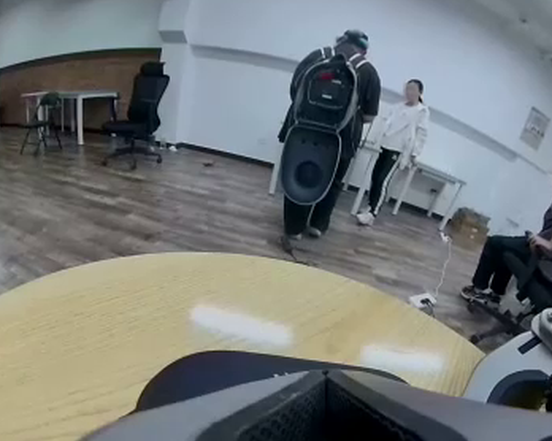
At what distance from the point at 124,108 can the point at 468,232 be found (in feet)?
18.17

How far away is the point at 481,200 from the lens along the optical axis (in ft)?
9.59

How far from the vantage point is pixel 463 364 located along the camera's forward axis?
0.17 metres

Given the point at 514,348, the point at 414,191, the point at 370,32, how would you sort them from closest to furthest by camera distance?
the point at 514,348
the point at 370,32
the point at 414,191

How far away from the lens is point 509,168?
261.8 cm

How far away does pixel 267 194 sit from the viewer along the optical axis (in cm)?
259.9

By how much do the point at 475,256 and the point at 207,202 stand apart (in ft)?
10.12

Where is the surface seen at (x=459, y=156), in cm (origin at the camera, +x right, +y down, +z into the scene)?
(256.0, -101.5, 280.6)

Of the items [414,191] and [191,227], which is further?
[414,191]

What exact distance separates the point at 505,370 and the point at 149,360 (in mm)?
241

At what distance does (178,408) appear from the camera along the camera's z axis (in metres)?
0.07

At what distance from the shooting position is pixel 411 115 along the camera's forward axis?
2.08 metres

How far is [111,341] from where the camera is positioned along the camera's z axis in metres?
0.15

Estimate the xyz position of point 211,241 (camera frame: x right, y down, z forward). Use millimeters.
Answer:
(-431, 138, 1610)

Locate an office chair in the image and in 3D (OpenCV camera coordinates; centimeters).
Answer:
(143, 107), at (-152.5, -130.1, 257.2)

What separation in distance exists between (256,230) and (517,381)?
1803 mm

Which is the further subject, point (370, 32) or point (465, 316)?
point (370, 32)

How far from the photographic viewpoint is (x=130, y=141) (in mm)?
2723
